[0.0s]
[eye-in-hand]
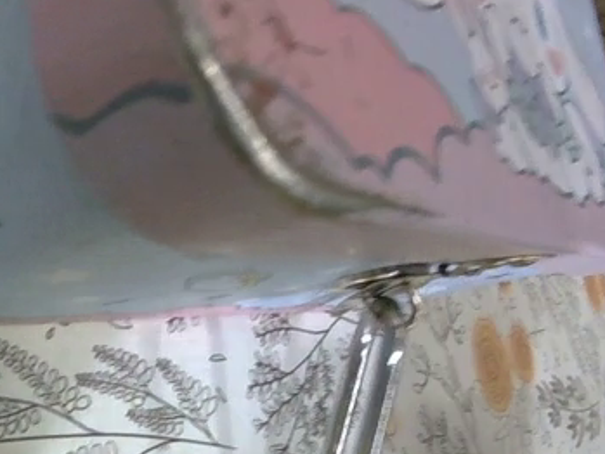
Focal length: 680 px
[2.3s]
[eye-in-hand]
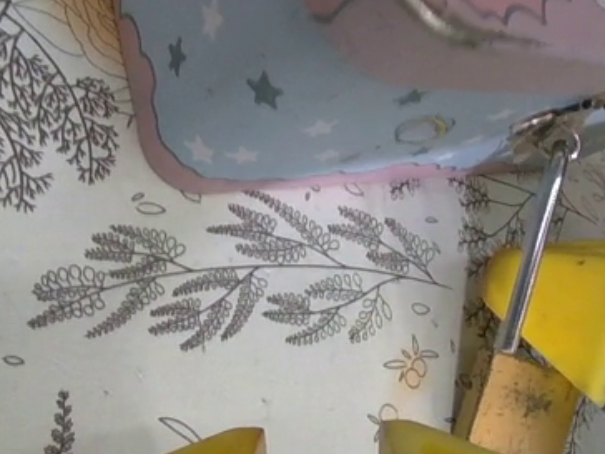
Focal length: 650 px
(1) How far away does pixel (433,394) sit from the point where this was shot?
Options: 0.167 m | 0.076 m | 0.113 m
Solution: 0.167 m
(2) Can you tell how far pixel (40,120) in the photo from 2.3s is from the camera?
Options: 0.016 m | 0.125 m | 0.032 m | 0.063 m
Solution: 0.125 m
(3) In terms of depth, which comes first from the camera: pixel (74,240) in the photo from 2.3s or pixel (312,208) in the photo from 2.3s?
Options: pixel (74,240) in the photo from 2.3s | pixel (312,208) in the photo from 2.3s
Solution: pixel (74,240) in the photo from 2.3s
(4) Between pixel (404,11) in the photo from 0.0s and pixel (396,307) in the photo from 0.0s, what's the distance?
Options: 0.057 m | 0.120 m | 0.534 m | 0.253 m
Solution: 0.057 m
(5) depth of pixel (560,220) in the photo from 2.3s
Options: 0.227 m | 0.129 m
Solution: 0.227 m
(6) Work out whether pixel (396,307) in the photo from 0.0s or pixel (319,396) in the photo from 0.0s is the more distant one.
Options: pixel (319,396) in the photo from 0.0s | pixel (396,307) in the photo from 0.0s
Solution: pixel (319,396) in the photo from 0.0s
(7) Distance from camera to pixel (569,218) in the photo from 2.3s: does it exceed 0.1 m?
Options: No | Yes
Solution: Yes
